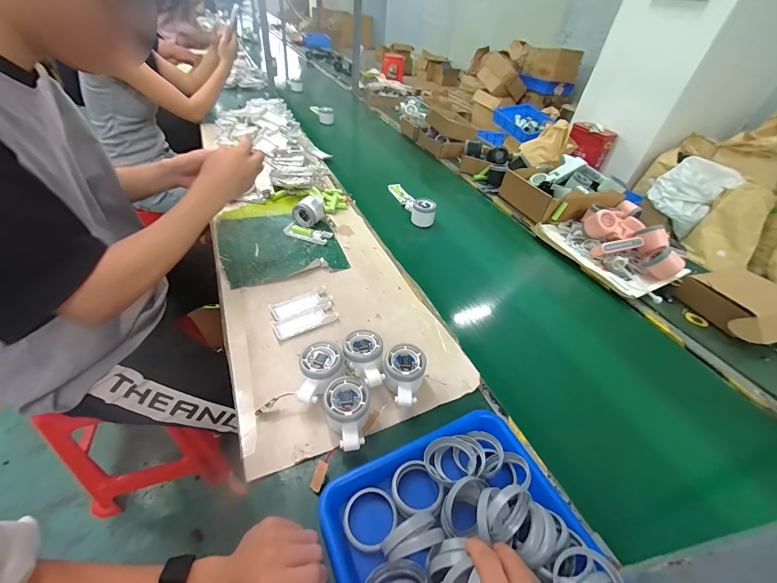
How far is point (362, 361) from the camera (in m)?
0.452
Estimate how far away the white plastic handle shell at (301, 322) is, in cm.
55.5
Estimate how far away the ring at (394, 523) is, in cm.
35.7
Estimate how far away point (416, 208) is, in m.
0.870
